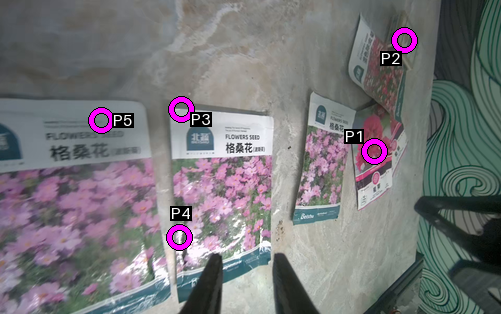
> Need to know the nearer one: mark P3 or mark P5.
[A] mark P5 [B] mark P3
[A] mark P5
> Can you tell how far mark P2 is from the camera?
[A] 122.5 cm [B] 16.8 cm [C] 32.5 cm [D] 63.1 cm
[C] 32.5 cm
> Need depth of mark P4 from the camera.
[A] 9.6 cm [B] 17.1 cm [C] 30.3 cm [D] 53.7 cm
[B] 17.1 cm
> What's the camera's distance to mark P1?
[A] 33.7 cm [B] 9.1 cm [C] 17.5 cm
[A] 33.7 cm
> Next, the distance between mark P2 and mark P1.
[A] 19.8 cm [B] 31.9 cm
[A] 19.8 cm
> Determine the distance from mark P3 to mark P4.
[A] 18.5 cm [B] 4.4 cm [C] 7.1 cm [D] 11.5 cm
[D] 11.5 cm
